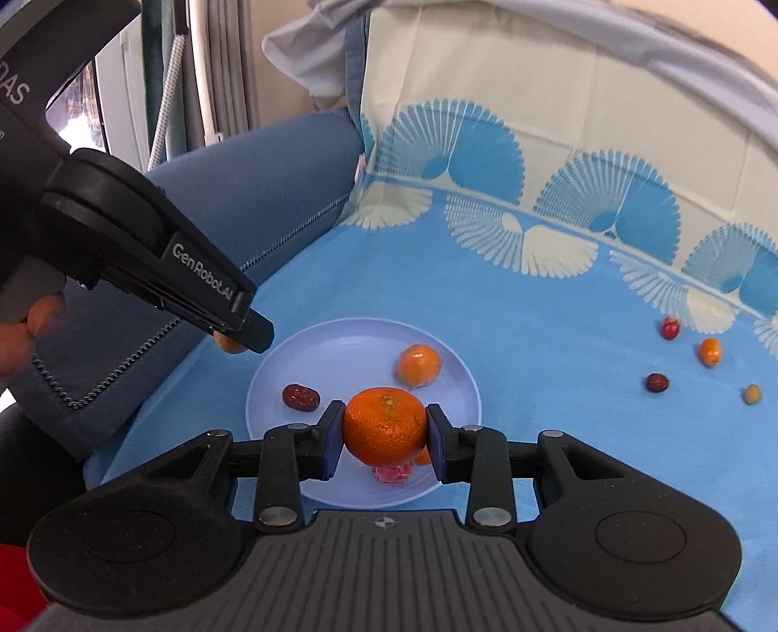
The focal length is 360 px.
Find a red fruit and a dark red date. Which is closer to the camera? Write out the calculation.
Red fruit: pixel (671, 325), depth ≈ 37.8 cm
Dark red date: pixel (301, 398), depth ≈ 30.1 cm
Depths: 30.1 < 37.8
Answer: dark red date
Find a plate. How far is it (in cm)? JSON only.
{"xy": [341, 359], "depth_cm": 35.3}
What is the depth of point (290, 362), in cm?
33.9
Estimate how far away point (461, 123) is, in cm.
53.5
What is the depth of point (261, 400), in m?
0.30
